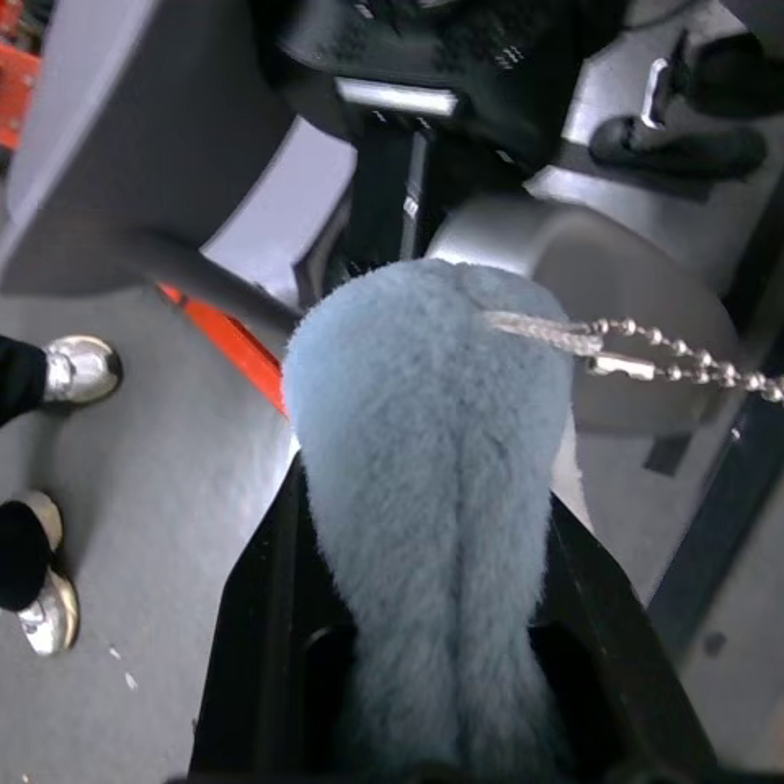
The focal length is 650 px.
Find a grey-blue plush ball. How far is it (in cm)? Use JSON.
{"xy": [423, 492], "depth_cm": 6.5}
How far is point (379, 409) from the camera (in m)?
0.068
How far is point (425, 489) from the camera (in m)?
0.065
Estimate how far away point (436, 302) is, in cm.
7.4
